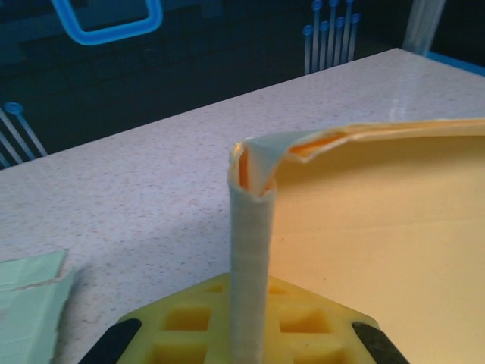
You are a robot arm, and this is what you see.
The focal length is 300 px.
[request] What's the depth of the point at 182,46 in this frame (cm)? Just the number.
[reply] 47.1
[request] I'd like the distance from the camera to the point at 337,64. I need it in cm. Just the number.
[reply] 62.0
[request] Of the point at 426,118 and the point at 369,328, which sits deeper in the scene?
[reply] point at 426,118
